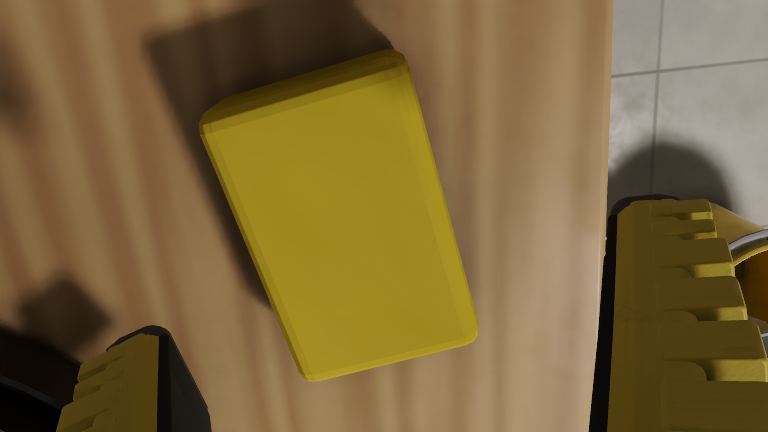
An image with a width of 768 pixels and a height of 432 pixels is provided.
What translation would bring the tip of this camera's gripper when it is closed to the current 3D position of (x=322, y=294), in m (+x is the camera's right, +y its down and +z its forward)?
(-0.022, 0.001, 0.051)

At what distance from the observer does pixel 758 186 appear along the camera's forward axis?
1.140 m

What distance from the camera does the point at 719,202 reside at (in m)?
1.152

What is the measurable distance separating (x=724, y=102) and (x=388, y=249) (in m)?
1.112

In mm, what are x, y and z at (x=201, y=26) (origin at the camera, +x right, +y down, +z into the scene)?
(-58, -60, 187)

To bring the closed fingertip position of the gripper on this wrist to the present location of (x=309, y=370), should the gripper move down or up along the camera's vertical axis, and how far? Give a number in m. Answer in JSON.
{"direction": "down", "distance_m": 0.029}

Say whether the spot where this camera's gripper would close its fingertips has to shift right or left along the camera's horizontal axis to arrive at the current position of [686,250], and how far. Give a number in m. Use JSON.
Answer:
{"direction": "right", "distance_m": 0.049}

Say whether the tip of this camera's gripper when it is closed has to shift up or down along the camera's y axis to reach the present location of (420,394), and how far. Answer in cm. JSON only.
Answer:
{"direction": "down", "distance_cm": 4.9}

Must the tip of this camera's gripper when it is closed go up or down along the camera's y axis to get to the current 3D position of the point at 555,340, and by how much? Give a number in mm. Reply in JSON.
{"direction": "down", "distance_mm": 25}

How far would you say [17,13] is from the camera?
0.609 ft

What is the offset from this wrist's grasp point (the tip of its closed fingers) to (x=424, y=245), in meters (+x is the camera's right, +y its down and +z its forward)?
(0.010, -0.015, 0.045)

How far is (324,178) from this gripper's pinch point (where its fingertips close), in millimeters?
54

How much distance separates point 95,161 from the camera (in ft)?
0.669

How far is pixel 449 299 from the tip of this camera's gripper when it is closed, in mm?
55

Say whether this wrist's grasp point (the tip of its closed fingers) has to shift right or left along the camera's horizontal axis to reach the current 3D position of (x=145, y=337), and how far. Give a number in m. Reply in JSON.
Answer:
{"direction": "left", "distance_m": 0.057}

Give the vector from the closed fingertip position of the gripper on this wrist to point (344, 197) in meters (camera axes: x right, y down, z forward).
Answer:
(-0.014, -0.030, 0.039)

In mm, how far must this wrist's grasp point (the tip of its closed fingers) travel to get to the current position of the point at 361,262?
49

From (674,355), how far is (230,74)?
159 mm

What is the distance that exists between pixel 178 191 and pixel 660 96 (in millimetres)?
1062

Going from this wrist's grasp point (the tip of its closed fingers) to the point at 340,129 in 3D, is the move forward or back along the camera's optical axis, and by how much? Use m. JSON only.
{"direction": "forward", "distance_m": 0.031}
